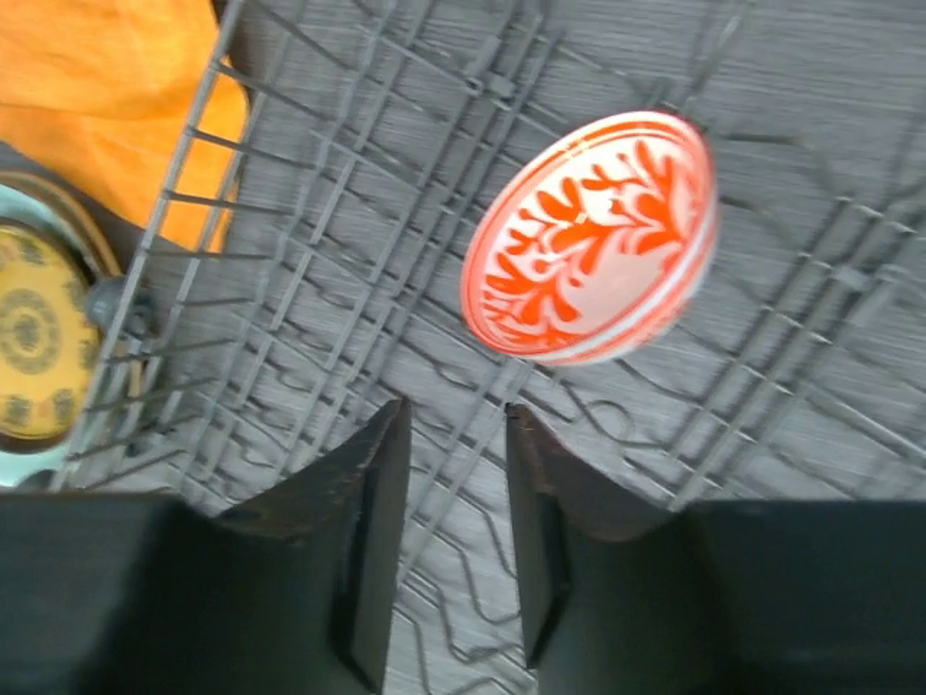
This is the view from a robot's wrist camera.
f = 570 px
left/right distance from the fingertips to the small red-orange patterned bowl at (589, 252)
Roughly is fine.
6 cm to the right
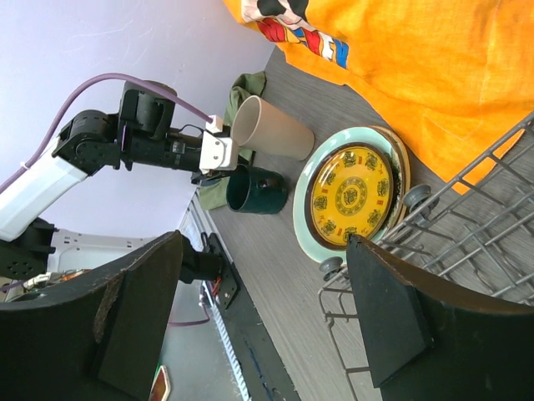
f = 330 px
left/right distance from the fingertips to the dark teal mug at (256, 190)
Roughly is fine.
2 cm to the left
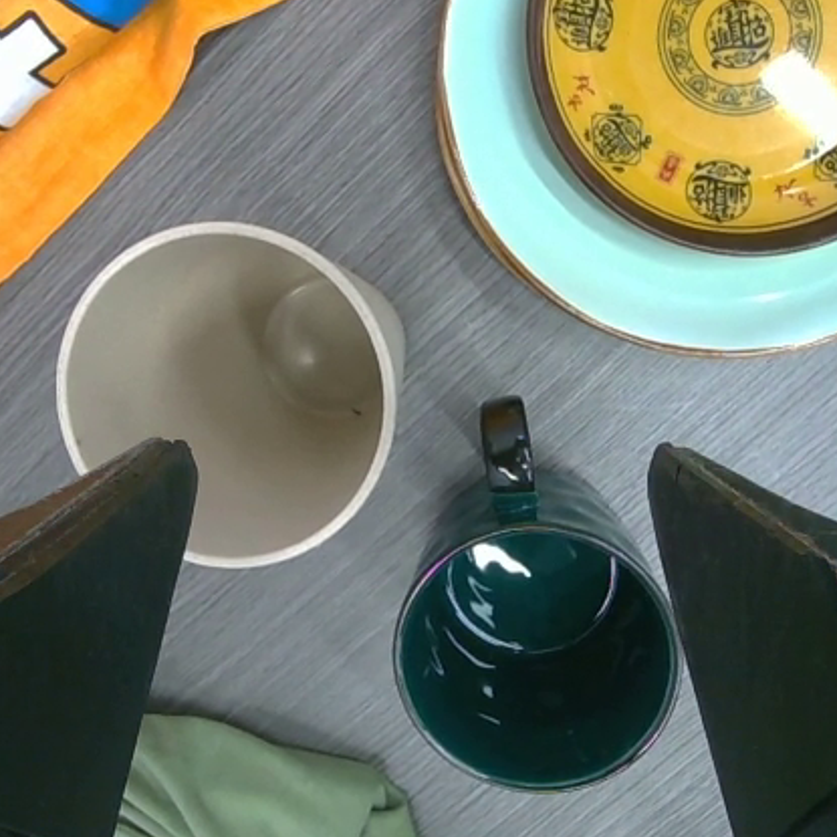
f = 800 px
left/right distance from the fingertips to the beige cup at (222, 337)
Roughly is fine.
7 cm to the left
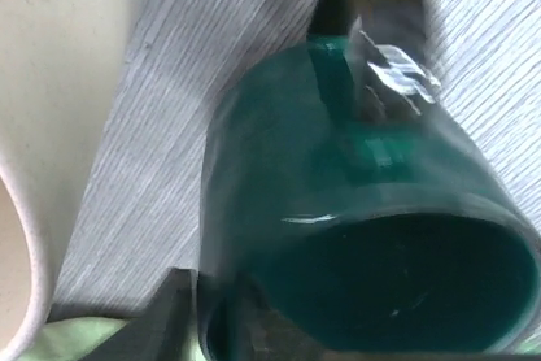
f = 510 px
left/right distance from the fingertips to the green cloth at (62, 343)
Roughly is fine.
8 cm to the left
